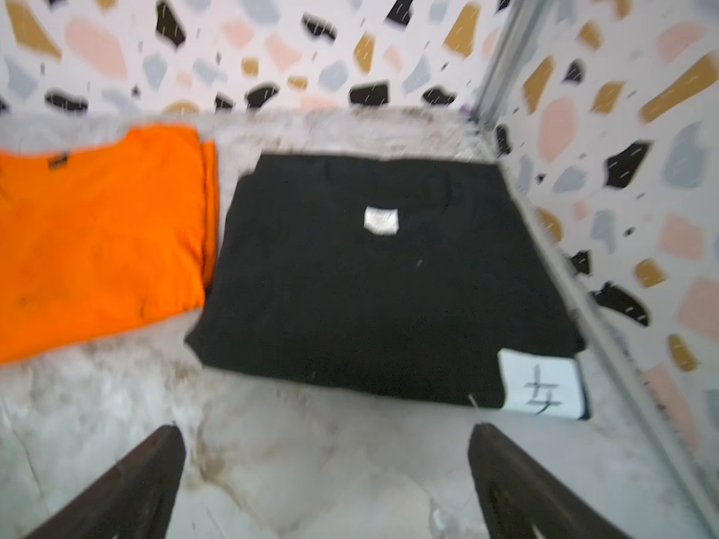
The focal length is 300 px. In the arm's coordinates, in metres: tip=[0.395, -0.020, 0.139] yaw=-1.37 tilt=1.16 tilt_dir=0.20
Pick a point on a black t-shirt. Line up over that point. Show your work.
Black t-shirt: at (380, 304)
Going straight down, the gripper lands at: (330, 485)
Error right in the picture ~ 0.037 m
Error up in the picture ~ 0.103 m
Picture right, in the arm's axes = (cos(yaw), sin(yaw)) = (cos(-1.37), sin(-1.37)) = (0.199, -0.980)
Picture up, in the arm's axes = (-sin(yaw), cos(yaw)) = (0.980, 0.199)
Move = error right * picture right + error up * picture up = 0.037 * (0.199, -0.980) + 0.103 * (0.980, 0.199) = (0.108, -0.016) m
New position = tip + move = (0.395, -0.020) + (0.108, -0.016) = (0.503, -0.036) m
Distance to move = sqrt(0.108**2 + (-0.016)**2) = 0.109 m
Lined up before the move (within 0.02 m)? 0.109 >= 0.02, so no
